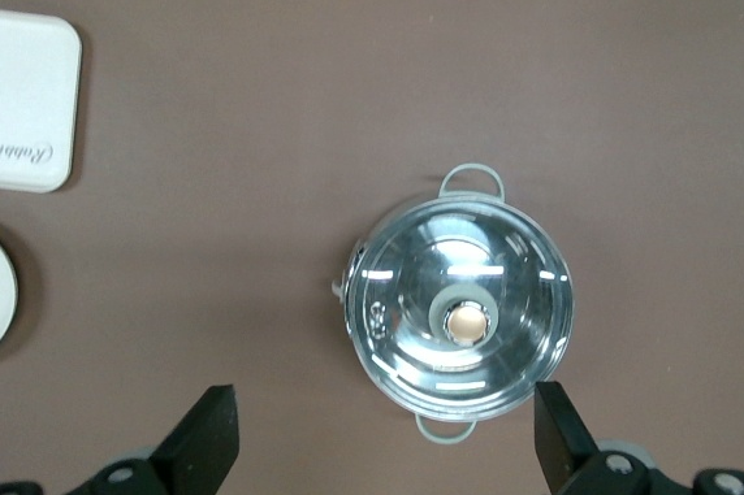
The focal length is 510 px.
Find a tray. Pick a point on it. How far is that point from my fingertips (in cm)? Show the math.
Where the fingertips would meet: at (386, 391), depth ≈ 16.4 cm
Tray: at (31, 103), depth ≈ 63.3 cm
Ahead = object depth − fingertip depth = 63.3 − 16.4 = 46.9 cm
Right of the fingertips ≈ -48.2 cm
Down from the fingertips ≈ -19.4 cm
Distance = √(ahead² + right² + down²) = √(46.9² + (-48.2)² + (-19.4)²) = 70.0 cm
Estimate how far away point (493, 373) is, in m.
0.576
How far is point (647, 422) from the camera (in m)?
0.676
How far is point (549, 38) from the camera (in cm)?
65.5
